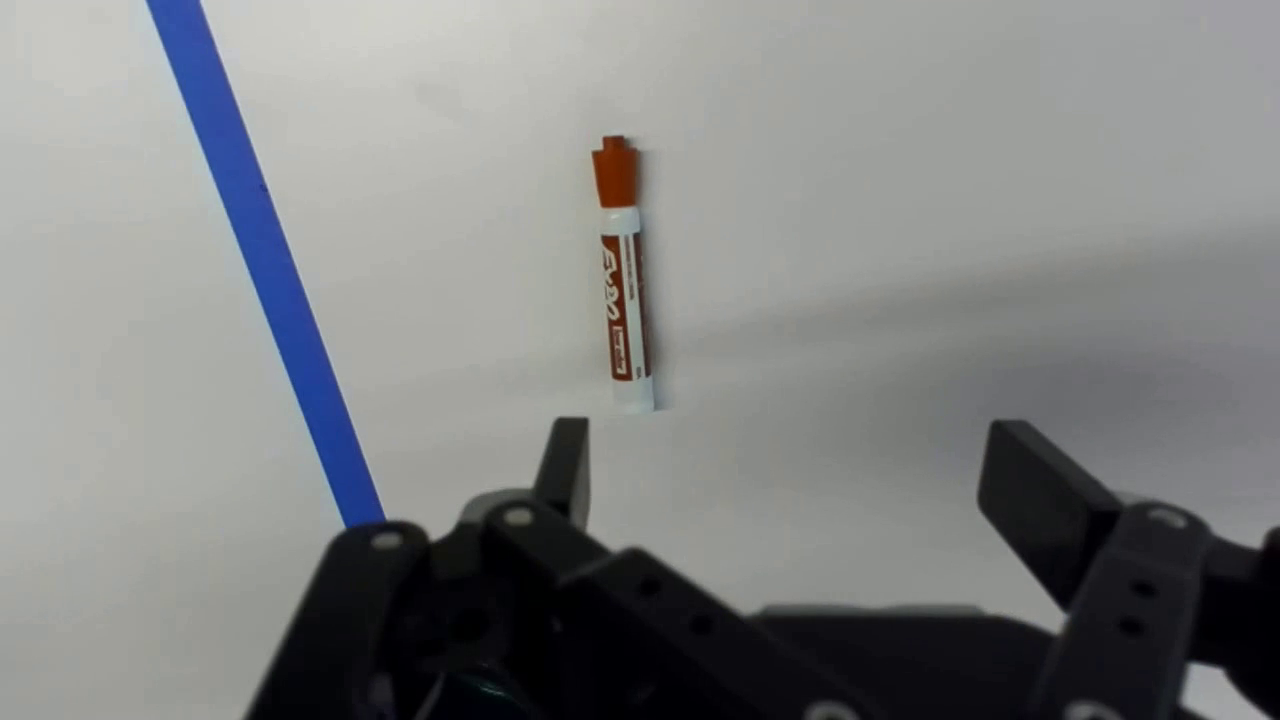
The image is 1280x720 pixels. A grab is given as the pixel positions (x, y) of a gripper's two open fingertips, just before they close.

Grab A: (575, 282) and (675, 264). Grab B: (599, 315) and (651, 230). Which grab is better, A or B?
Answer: A

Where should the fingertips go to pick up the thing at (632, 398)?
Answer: [[582, 282], [669, 280]]

